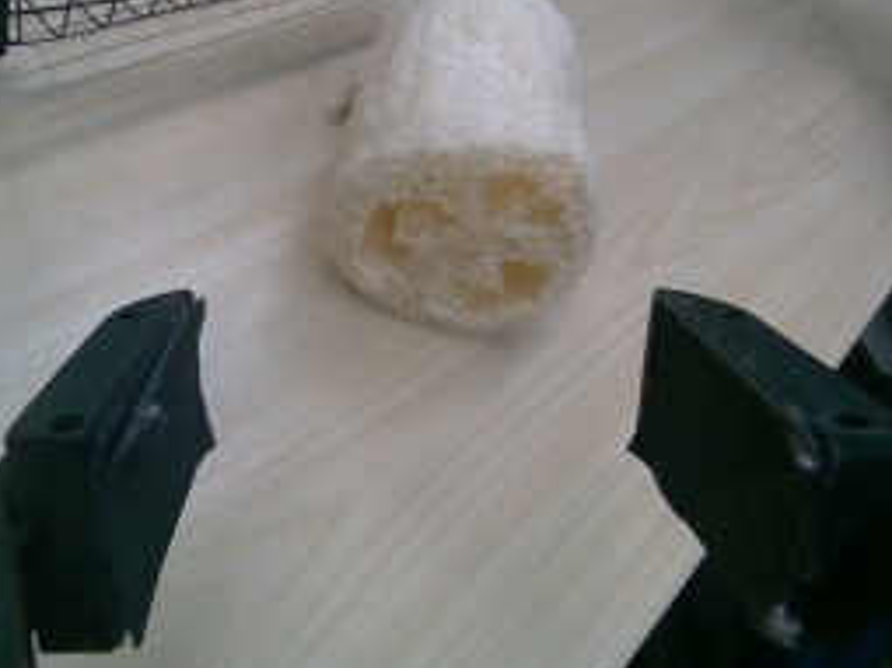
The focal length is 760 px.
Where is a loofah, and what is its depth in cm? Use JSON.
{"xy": [463, 145], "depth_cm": 15.6}
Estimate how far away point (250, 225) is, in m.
0.20
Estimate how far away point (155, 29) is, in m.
0.22
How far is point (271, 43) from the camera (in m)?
0.24
